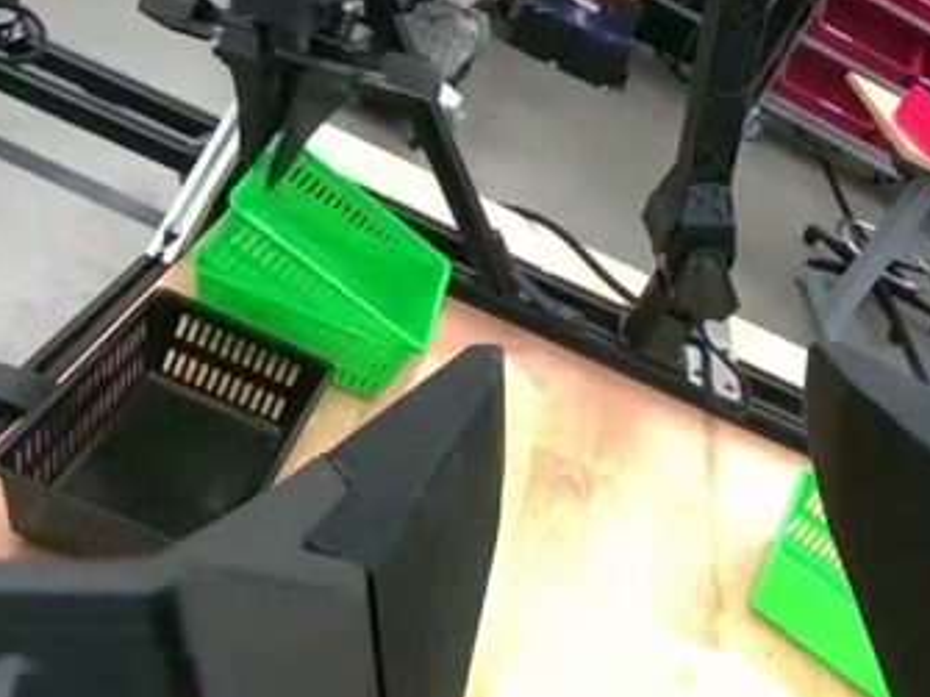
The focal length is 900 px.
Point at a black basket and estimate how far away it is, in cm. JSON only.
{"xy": [154, 445], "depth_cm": 47.6}
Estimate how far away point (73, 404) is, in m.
0.431
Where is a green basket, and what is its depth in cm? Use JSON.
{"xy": [800, 595], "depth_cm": 55.9}
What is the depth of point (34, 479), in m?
0.411
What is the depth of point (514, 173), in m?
2.855
